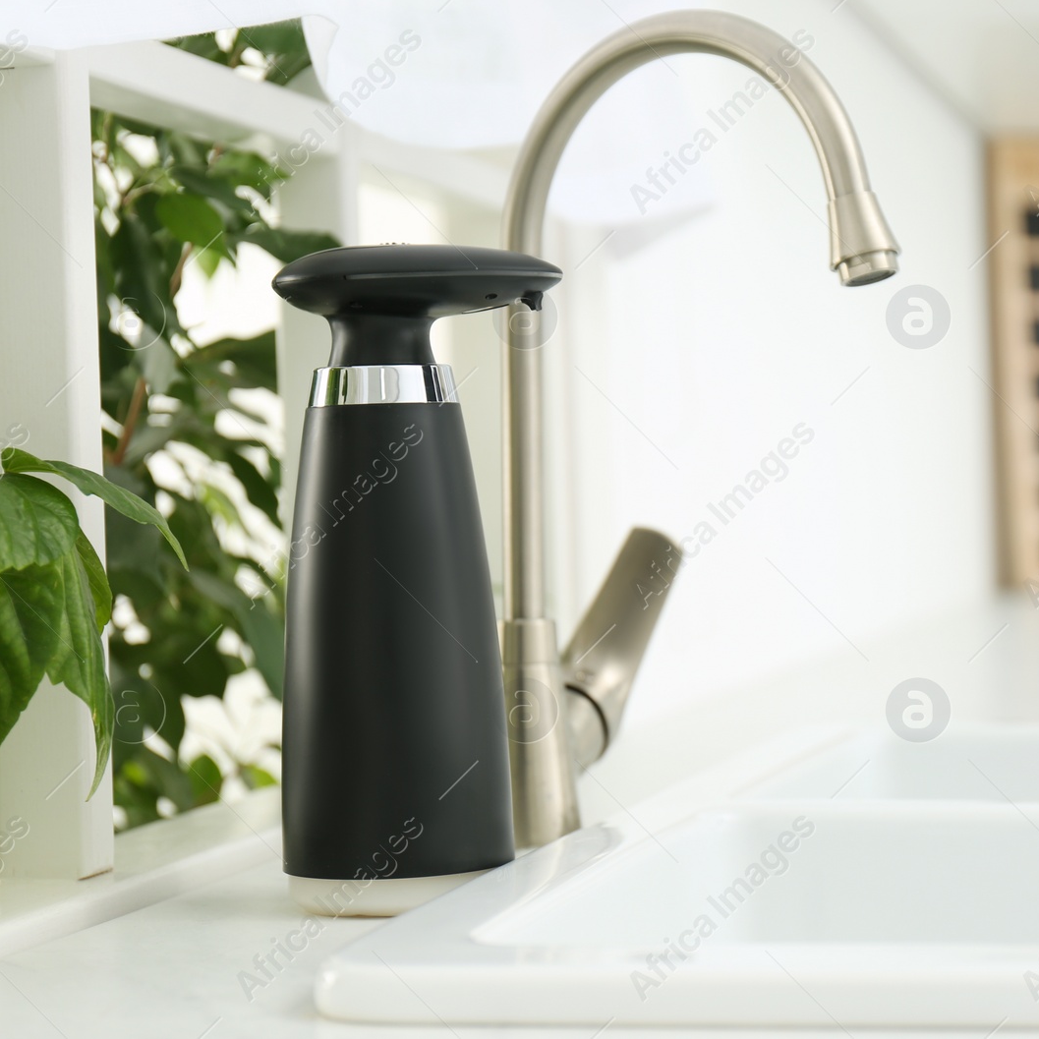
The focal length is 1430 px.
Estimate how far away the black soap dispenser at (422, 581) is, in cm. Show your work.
Edge pixels: (417, 243), (417, 905)
Actual size ≈ 24.5 cm
Size in pixels = 905 - 243 = 662 px
Depth = focal length × actual size / size in pixels = 1430 × 24.5 / 662 = 52.9 cm
